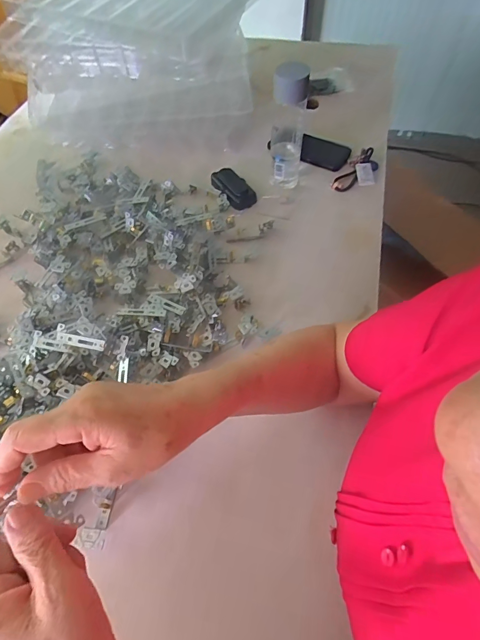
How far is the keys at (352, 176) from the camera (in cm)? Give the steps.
Edge pixels: (332, 181), (378, 166)
Physical size ≈ 9.4 cm
Size in pixels = √((378 - 332)² + (181 - 166)²) = 48 px
Focal length ≈ 360 px
Depth = focal length · physical size / size in pixels = 360 · 9.4 / 48 = 70.5 cm
